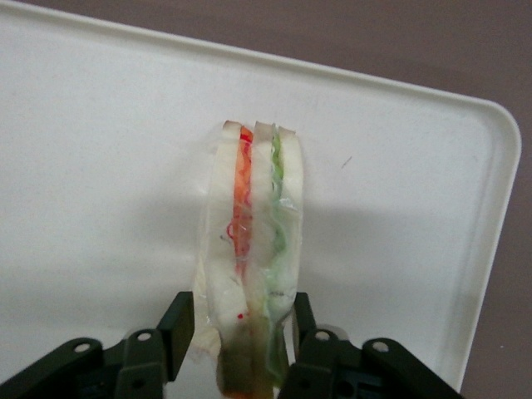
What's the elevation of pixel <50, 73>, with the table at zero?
0 millimeters
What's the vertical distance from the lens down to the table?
211 millimeters
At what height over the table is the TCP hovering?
56 millimeters
